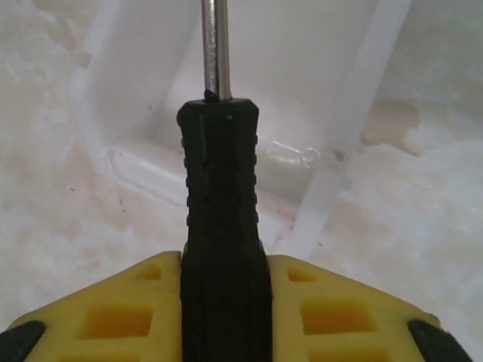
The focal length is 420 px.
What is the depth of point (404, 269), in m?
0.207
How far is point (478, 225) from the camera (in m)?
0.199
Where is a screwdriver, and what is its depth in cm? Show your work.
Pixel: (226, 290)
Edges: (177, 116), (258, 115)
Apparent span = √((258 − 177)² + (116 − 115)²) = 81 px
Physical span ≈ 1.5 cm
Depth = focal length × physical span ÷ apparent span = 420 × 1.5 ÷ 81 = 7.8 cm
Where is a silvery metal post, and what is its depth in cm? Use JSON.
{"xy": [213, 10], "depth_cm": 8.6}
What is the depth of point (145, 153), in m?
0.212
